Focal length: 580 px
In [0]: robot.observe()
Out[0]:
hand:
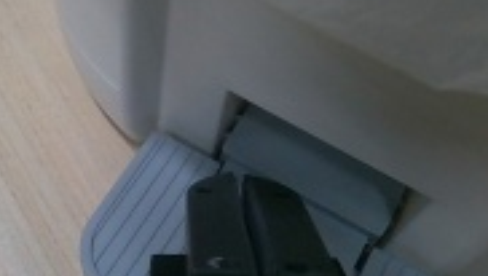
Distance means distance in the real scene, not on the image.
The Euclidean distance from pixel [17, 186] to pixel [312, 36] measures 7 centimeters.
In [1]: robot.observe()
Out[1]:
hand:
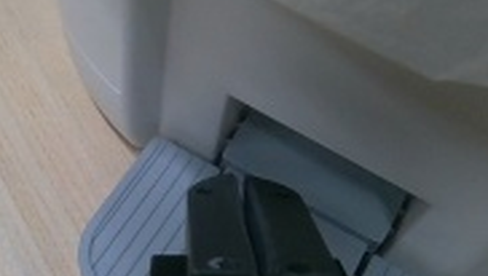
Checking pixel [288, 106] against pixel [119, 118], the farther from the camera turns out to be pixel [119, 118].
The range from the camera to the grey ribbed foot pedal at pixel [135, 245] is 9 centimeters.
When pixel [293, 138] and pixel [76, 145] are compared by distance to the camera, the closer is pixel [293, 138].
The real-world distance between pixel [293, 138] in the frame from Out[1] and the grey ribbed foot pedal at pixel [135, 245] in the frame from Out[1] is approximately 3 centimeters.
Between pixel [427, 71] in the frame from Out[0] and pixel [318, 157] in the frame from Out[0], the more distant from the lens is pixel [318, 157] in the frame from Out[0].
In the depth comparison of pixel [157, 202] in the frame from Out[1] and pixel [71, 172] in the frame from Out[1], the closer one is pixel [157, 202] in the frame from Out[1].
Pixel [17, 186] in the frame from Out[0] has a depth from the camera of 12 centimeters.
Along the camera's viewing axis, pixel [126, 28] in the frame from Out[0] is 10 centimeters out.
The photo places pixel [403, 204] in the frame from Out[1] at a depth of 11 centimeters.
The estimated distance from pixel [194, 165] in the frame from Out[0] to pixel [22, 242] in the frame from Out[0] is 4 centimeters.
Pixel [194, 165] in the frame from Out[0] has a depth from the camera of 11 centimeters.
